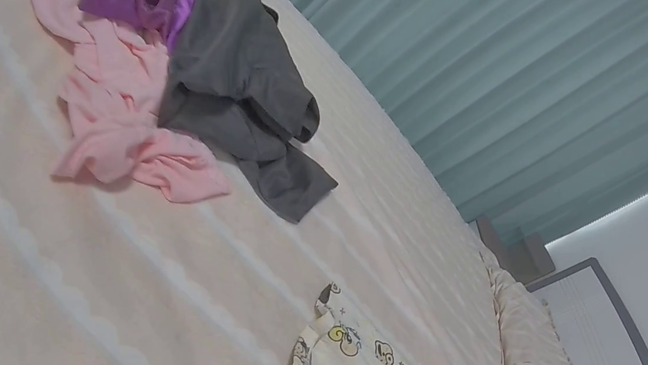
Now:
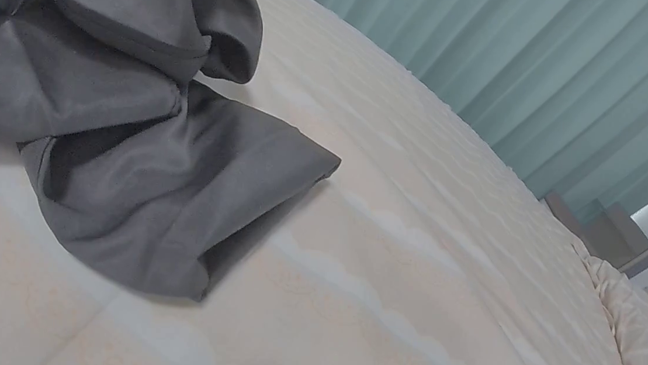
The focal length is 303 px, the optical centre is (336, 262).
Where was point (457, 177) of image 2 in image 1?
[395, 195]
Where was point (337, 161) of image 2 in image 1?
[336, 184]
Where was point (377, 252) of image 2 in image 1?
[346, 223]
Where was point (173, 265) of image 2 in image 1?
[292, 214]
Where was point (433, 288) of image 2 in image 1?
[366, 243]
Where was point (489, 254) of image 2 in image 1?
[402, 239]
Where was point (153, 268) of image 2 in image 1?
[286, 213]
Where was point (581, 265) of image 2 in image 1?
[483, 269]
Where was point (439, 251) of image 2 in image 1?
[372, 230]
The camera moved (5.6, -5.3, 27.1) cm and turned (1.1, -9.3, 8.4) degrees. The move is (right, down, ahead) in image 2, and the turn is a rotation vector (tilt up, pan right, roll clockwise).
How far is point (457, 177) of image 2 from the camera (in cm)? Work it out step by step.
Same point in image 1: (395, 195)
Lens distortion: too large to triangulate
Estimated depth ≈ 39.7 cm
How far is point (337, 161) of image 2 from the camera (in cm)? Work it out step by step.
Same point in image 1: (336, 184)
Lens distortion: small
With the camera's turn undone = (336, 184) rotated by (-1.1, 9.3, -8.4) degrees = (374, 187)
Parallax in x = 374 - 337 = 37 px
Pixels from centre = 374 - 336 = 38 px
Depth = (focal length * move right - pixels from centre * move ahead) / parallax = (303 * 5.6 - 38 * 27.1) / 37 = (1696.8 - 1029.8) / 37 = 667 / 37 = 18.0 cm
